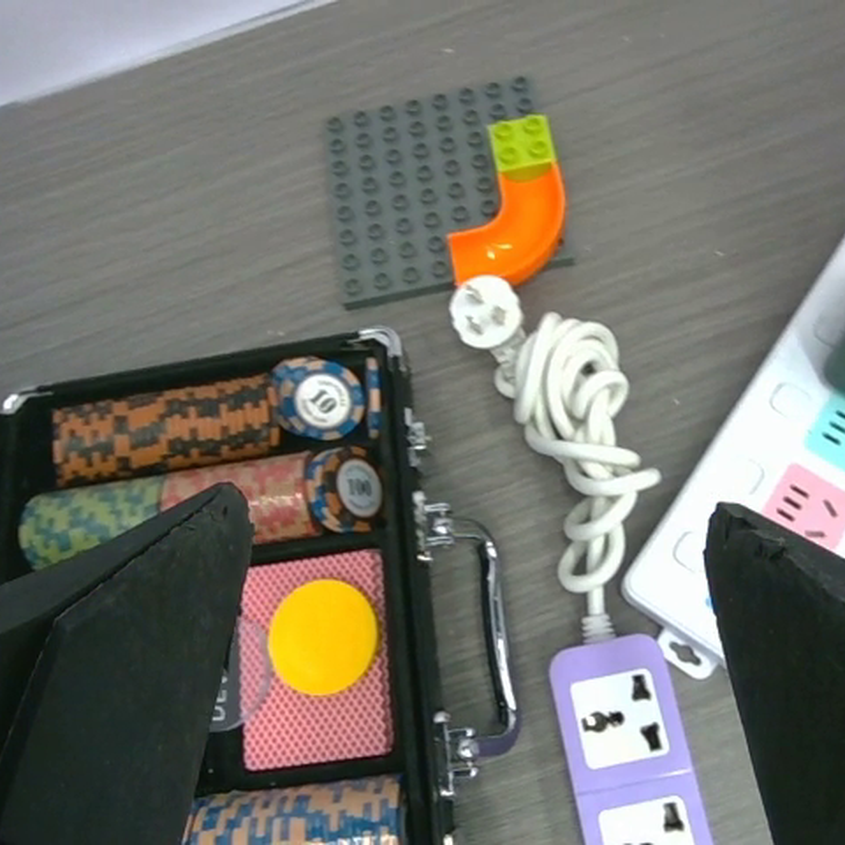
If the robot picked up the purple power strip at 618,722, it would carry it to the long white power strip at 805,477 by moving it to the right in the frame.
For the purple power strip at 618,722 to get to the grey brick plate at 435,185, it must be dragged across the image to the left.
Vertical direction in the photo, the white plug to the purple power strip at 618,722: down.
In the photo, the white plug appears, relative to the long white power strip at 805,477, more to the left.
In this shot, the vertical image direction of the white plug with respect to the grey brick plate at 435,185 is down.
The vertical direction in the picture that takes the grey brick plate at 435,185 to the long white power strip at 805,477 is down.
